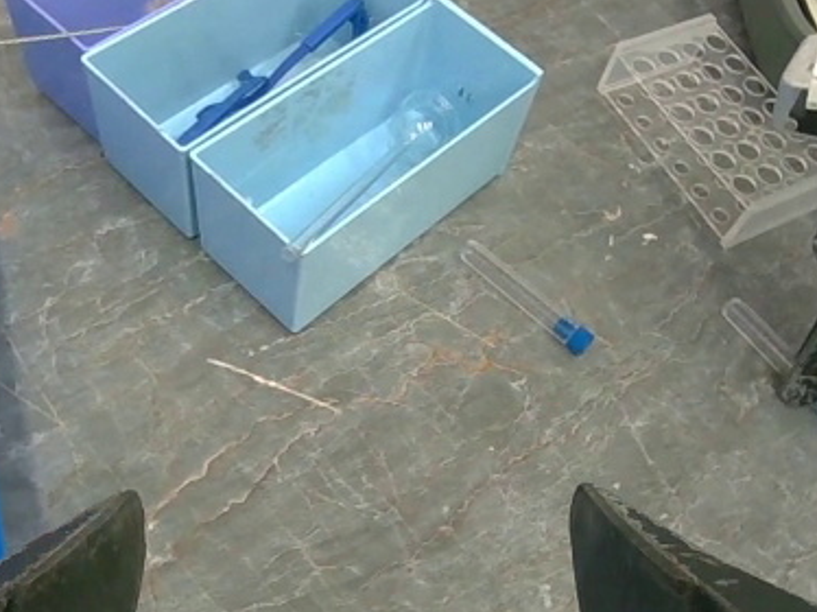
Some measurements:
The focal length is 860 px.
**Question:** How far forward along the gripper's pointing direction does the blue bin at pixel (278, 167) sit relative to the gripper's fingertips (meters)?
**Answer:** 0.296 meters.

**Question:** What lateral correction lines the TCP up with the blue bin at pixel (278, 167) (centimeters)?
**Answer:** Left by 4.3 centimeters.

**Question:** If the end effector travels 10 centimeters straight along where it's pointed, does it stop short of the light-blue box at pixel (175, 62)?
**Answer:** Yes.

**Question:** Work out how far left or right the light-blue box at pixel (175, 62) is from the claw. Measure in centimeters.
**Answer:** Left by 9.7 centimeters.

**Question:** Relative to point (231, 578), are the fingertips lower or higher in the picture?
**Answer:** Higher.

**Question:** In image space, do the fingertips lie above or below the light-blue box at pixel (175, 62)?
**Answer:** Below.

